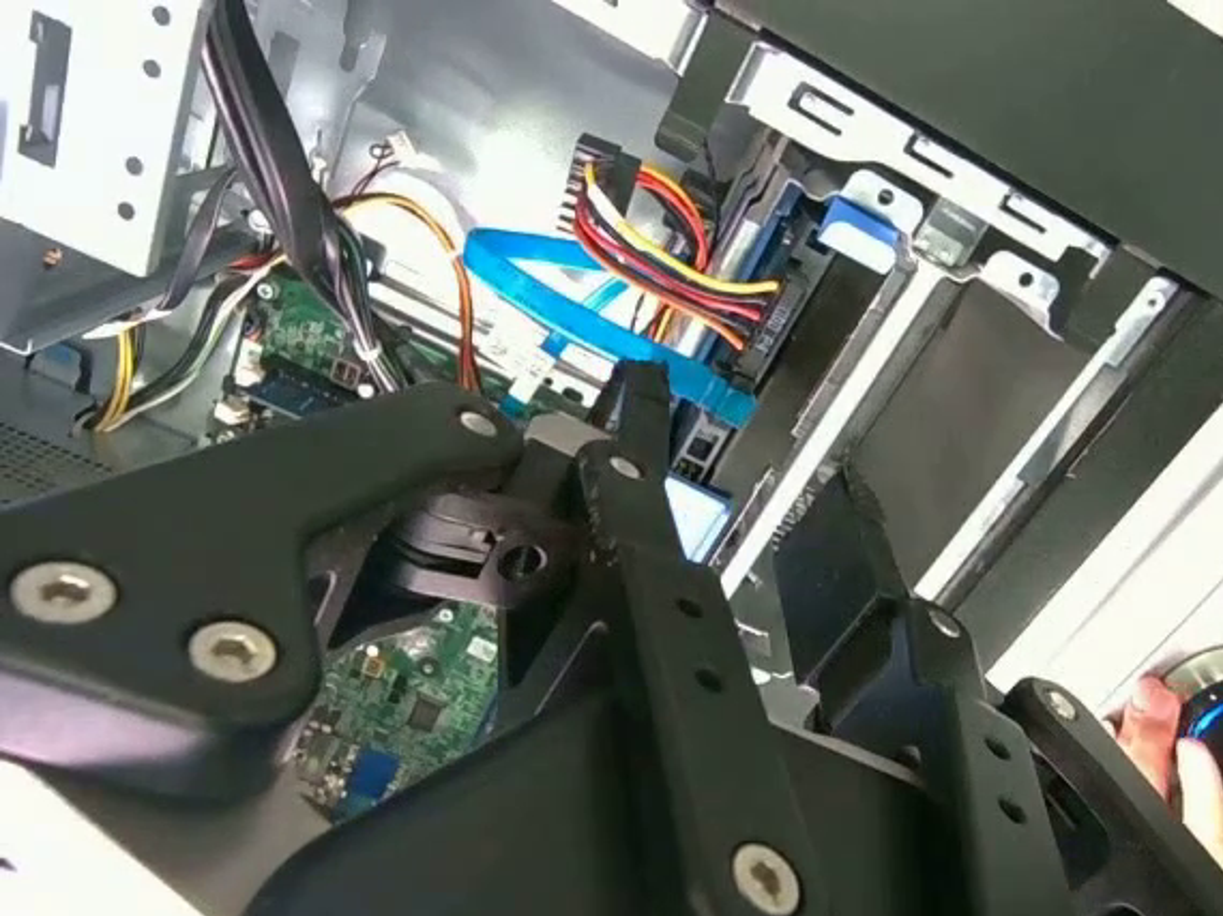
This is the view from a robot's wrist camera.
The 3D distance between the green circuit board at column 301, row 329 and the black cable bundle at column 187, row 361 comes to 50 mm.
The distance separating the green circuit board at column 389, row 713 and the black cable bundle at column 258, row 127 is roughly 307 mm.
